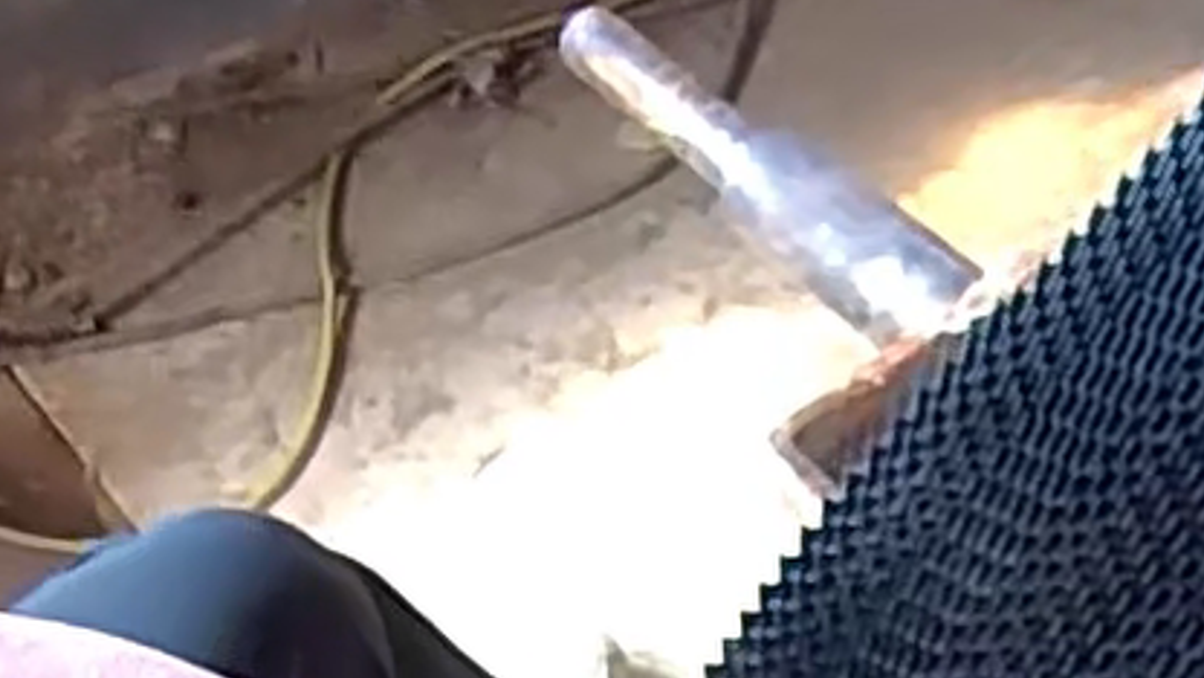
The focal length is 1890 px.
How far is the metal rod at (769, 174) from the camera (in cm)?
77.7
